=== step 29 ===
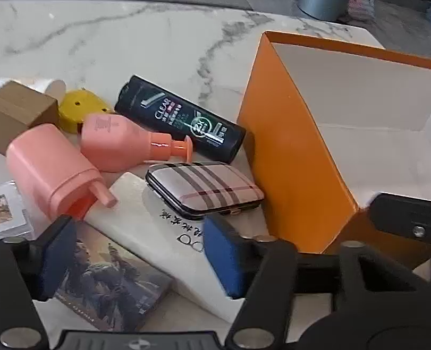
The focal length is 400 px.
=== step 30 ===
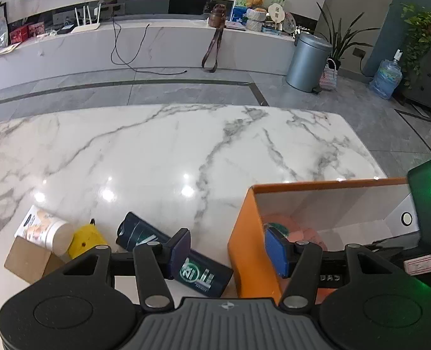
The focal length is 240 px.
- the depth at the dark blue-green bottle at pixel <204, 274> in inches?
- About 8.8 inches.
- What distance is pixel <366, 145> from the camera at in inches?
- About 48.7 inches.
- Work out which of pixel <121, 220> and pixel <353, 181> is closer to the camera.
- Pixel <353, 181>.
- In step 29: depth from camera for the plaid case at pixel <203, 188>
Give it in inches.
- About 12.0 inches.
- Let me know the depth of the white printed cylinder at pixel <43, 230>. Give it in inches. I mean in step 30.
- About 8.4 inches.
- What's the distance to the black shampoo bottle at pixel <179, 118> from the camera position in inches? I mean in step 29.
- About 15.3 inches.
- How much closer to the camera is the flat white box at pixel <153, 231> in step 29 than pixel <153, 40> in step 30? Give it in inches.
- 40.5 inches.
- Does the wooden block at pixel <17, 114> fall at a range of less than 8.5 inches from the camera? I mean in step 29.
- No.
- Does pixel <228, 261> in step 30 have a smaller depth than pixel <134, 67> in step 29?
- Yes.
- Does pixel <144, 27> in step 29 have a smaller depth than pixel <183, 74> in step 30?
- Yes.
